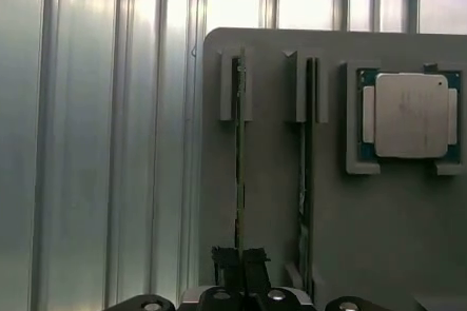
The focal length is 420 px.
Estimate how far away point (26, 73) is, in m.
0.224
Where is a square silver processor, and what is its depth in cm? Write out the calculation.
Position in the image: (411, 117)
Opposite edges: (407, 74), (407, 157)
Size in the image = 157 - 74 = 83 px
Real size ≈ 4.2 cm
Depth = focal length * real size / size in the image = 420 * 4.2 / 83 = 21.3 cm
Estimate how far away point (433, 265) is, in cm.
22.0
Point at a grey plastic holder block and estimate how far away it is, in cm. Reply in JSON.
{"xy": [400, 233], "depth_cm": 21.9}
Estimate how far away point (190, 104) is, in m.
0.228
